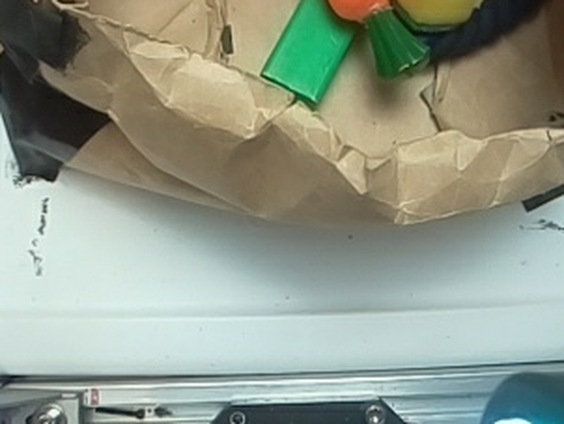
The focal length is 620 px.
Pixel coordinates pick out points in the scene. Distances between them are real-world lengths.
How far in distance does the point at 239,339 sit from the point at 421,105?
0.136 meters

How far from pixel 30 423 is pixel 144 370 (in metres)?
0.061

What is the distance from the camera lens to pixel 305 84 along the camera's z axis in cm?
27.9

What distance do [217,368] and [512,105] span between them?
183 mm

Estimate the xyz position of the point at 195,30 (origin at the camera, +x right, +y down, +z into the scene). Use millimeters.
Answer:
(-40, -85, 287)

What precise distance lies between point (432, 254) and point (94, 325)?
16.0cm

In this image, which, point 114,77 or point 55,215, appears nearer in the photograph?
point 114,77

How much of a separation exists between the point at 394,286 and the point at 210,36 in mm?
145

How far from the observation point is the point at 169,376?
0.283 metres

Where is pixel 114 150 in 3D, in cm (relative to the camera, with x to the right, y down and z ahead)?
(-6.2, -2.3, 22.8)

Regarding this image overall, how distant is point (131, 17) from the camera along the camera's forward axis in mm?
284

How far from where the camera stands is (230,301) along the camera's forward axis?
28.3 cm

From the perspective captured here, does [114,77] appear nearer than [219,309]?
Yes

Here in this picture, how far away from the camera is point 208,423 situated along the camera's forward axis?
0.282m

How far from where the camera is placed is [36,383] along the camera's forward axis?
282mm

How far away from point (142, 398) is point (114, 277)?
0.058m

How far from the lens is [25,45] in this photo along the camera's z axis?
0.605 feet

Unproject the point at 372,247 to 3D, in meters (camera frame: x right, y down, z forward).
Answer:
(0.042, 0.016, 0.289)

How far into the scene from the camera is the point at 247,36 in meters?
0.289

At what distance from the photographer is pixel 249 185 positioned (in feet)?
0.635
